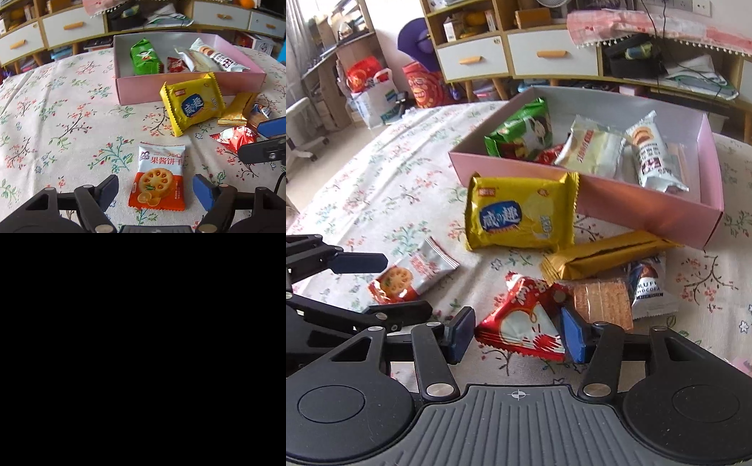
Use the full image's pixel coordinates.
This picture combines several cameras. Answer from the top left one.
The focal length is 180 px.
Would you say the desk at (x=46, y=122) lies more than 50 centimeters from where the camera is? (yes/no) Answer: No.
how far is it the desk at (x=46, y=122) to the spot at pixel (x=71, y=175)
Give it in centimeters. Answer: They're about 10.7 centimeters apart.
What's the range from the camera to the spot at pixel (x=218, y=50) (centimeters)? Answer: Approximately 38.6 centimeters.
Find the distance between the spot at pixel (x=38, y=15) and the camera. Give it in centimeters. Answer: About 77.6 centimeters.
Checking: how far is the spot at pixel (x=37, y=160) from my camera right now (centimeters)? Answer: Roughly 18.9 centimeters.
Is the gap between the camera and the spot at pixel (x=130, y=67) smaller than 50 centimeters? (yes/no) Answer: Yes.
